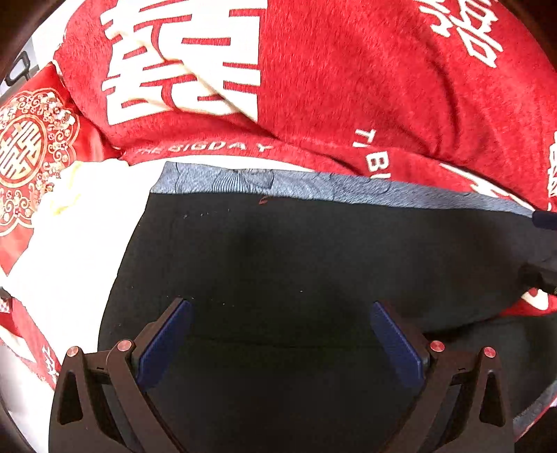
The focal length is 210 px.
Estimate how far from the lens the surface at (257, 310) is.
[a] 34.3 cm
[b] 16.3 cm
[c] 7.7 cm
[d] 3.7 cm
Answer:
[b] 16.3 cm
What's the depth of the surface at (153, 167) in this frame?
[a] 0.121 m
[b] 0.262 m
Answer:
[b] 0.262 m
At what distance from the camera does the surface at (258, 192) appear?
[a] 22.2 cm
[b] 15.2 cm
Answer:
[a] 22.2 cm
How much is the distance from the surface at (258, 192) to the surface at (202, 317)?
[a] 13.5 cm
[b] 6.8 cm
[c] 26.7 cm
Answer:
[a] 13.5 cm
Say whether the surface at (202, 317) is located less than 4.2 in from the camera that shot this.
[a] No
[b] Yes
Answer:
[a] No
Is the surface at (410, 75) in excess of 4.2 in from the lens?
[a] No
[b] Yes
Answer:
[b] Yes
